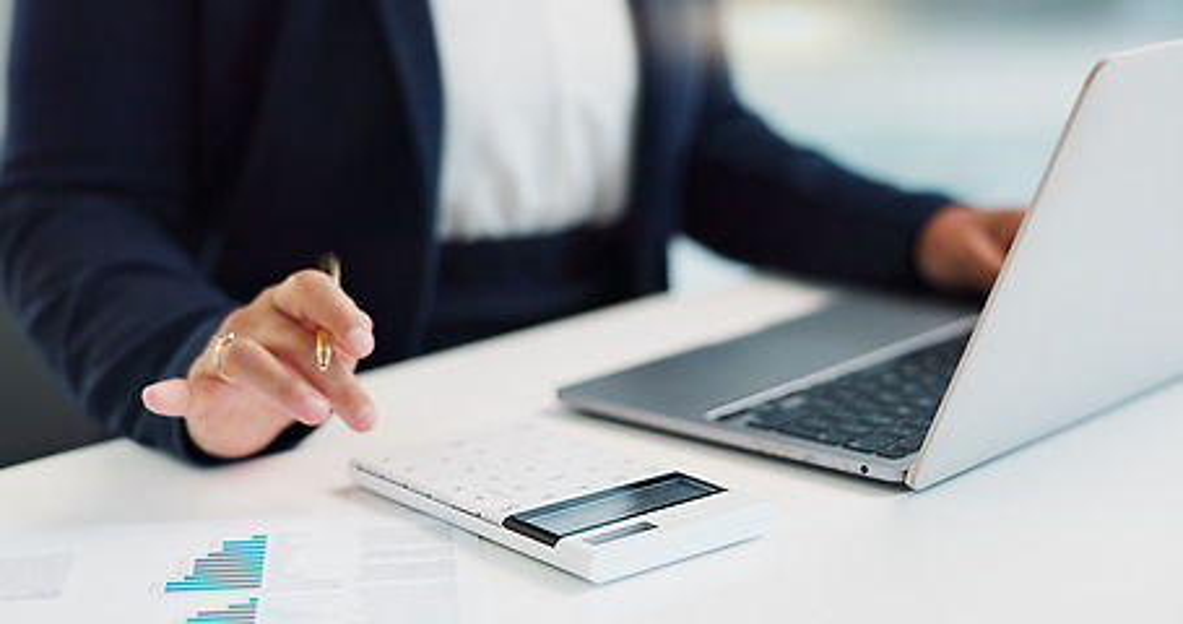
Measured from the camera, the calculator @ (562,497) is 90.1 centimeters away.
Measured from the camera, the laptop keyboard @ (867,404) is 102.9 centimeters away.
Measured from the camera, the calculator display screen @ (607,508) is 89.0 centimeters away.
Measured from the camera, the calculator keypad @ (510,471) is 94.0 centimeters away.
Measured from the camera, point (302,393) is 91.5 centimeters away.
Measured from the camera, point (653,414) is 103.3 centimeters away.
